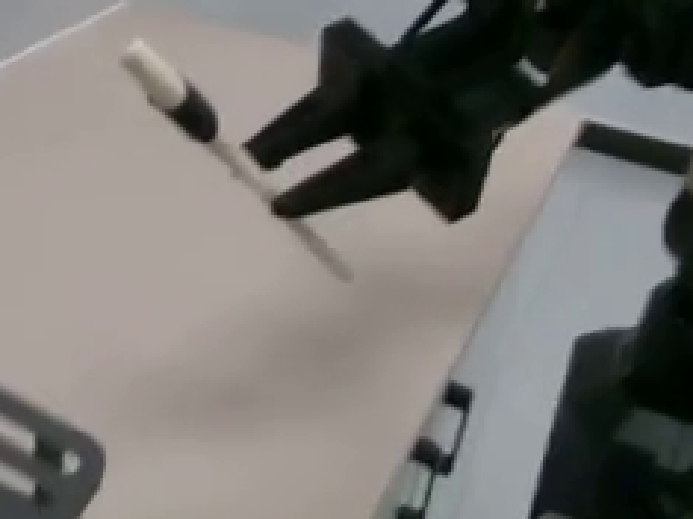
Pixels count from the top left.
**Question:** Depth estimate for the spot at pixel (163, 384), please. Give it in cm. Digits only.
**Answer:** 65.1

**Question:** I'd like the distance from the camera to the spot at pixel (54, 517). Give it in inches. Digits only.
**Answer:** 12.0

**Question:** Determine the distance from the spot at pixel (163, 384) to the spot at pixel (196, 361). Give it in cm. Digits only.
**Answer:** 3.7

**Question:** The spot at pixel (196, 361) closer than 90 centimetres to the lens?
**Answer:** yes

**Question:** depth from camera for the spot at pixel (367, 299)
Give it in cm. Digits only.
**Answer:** 79.2

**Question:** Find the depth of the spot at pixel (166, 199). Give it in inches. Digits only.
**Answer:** 34.1

